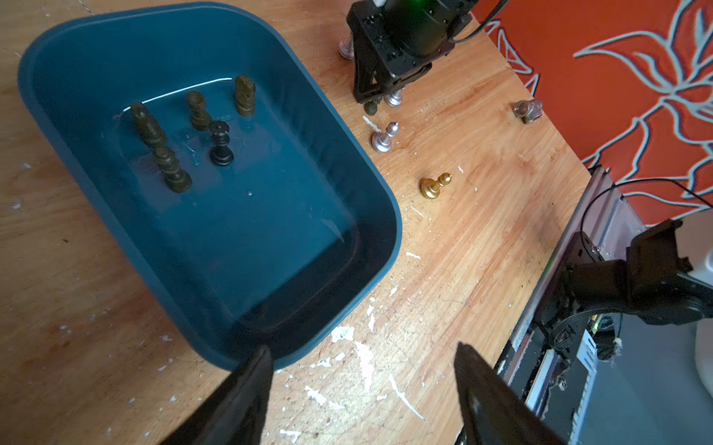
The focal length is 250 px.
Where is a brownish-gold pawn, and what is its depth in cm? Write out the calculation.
Position in the image: (432, 186)
Edge pixels: (420, 190), (450, 183)
Size in pixels = sqrt((450 - 420)^2 + (190 - 183)^2) = 31 px
Physical size ≈ 3.5 cm
Distance = focal length * physical size / size in pixels = 250 * 3.5 / 31 = 28.2 cm
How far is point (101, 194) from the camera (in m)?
0.136
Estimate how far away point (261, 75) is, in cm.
24.1
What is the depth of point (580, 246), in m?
0.392
